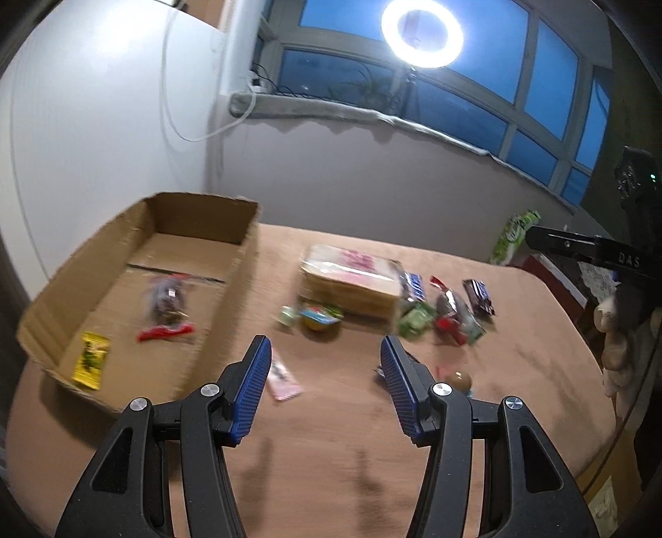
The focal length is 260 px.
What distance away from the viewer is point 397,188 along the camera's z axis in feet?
2.476

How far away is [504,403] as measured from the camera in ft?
0.202

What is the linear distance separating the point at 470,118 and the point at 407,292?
1643mm

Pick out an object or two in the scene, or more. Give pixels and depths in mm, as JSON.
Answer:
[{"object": "green packet", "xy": [416, 319], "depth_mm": 257}, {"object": "green pack", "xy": [515, 236], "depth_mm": 797}, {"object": "small pink sachet", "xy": [283, 378], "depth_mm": 187}, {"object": "open cardboard box", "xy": [243, 248], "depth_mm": 210}, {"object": "large pink-labelled pack", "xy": [352, 277], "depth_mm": 245}, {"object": "blue bar", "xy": [415, 286], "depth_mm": 290}]

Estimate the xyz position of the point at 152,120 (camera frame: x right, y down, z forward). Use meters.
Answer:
(-0.314, -0.280, 0.315)

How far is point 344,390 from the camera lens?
192 millimetres

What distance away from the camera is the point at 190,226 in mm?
300

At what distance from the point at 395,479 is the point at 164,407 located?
0.161m

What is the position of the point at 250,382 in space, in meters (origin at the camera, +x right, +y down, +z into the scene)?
(-0.028, 0.039, 0.085)

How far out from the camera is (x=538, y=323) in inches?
12.23

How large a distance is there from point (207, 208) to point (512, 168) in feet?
3.224

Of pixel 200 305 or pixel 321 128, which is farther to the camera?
pixel 321 128

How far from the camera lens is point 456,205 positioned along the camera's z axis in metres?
0.791

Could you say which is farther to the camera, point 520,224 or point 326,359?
point 520,224

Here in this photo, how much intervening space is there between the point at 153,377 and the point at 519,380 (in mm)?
374

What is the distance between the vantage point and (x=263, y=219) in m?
0.811

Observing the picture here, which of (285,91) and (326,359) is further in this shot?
(285,91)

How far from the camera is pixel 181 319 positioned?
197 millimetres
